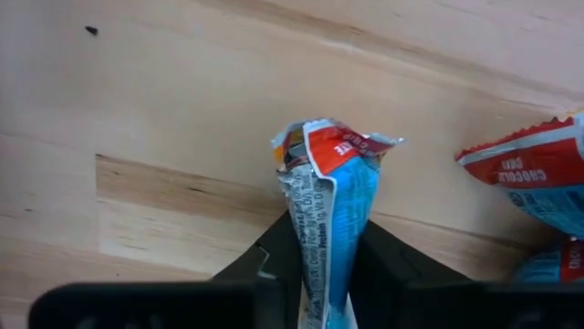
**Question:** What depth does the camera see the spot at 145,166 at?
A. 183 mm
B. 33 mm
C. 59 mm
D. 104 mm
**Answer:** D

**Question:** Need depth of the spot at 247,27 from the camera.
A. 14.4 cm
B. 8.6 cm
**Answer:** B

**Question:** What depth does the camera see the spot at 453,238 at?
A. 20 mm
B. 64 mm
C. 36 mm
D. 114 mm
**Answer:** D

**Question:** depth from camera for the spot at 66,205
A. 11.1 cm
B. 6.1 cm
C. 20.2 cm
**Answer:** A

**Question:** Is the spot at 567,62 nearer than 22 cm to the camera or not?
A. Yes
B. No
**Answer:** A

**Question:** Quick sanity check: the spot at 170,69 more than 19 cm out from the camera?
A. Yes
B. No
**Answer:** B

